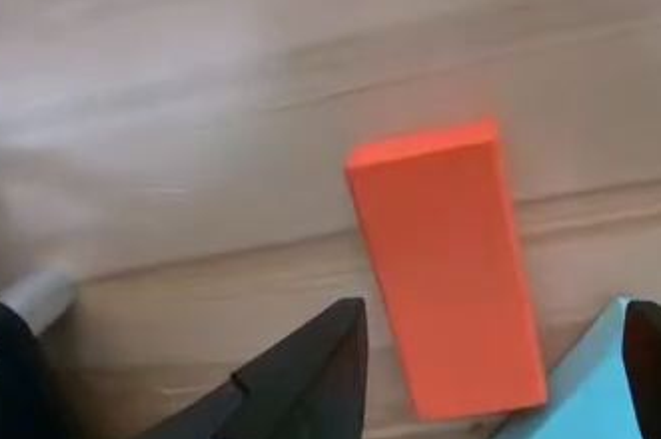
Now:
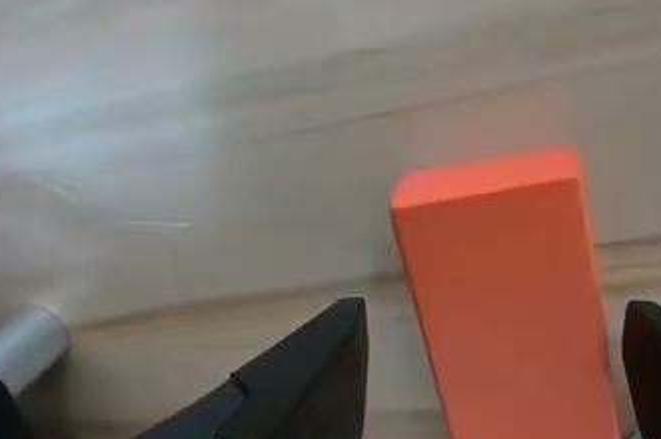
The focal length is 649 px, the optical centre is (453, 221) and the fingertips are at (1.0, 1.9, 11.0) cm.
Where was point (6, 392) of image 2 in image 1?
[29, 331]
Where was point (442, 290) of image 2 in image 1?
[392, 242]
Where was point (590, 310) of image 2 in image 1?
[507, 250]
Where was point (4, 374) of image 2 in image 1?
[26, 315]
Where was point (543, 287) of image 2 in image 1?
[469, 231]
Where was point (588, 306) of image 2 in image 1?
[505, 247]
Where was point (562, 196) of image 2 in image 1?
[482, 159]
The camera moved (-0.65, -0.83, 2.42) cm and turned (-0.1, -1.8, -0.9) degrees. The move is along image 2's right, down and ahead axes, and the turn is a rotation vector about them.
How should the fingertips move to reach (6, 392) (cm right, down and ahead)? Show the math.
Match in image 1: (29, 331)
Lens distortion: small
Corrected for the turn = (29, 331) rotated by (0.1, 1.8, 0.9) degrees = (56, 321)
Disparity in y = 321 - 392 = -71 px
Pixels from centre = 321 - 221 = 100 px
Depth = (focal length * move down - pixels from centre * move ahead) / disparity = (649 * (-0.83) - 100 * 2.42) / (-71) = (-538.67 - 242) / (-71) = -780.67 / (-71) = 11.0 cm
Right of the camera = (x - centre x) * depth / focal length = (6 - 453) * 11.0 / 649 = -7.6 cm
Down from the camera = (y - centre y) * depth / focal length = (392 - 221) * 11.0 / 649 = 2.9 cm
Offset = (right, down, depth) - fingertips = (-7.6, 2.9, 11.0) - (1.0, 1.9, 11.0) = (-8.6, 1.0, 0.0) cm
Between the fingers? no
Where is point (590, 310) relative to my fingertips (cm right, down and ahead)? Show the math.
Match in image 1: (507, 250)
Lens distortion: small
Corrected for the turn = (507, 250) rotated by (0.1, 1.8, 0.9) degrees = (527, 250)
Disparity in x = 527 - 590 = -63 px
Pixels from centre = 527 - 453 = 74 px
Depth = (focal length * move right - pixels from centre * move ahead) / disparity = (649 * (-0.65) - 74 * 2.42) / (-63) = (-421.85 - 179.08) / (-63) = -600.93 / (-63) = 9.5 cm
Right of the camera = (x - centre x) * depth / focal length = (590 - 453) * 9.5 / 649 = 2.0 cm
Down from the camera = (y - centre y) * depth / focal length = (310 - 221) * 9.5 / 649 = 1.3 cm
Offset = (right, down, depth) - fingertips = (2.0, 1.3, 9.5) - (1.0, 1.9, 11.0) = (1.0, -0.6, -1.5) cm
Between the fingers? maybe
